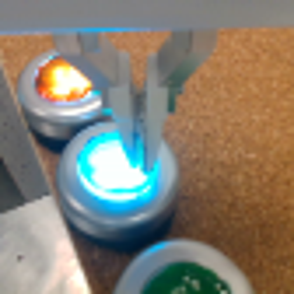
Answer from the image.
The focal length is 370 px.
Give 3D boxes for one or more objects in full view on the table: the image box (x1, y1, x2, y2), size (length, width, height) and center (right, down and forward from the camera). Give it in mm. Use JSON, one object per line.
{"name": "round silver push light", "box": [56, 122, 178, 245], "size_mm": [64, 57, 43], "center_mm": [-16, 24, 206]}

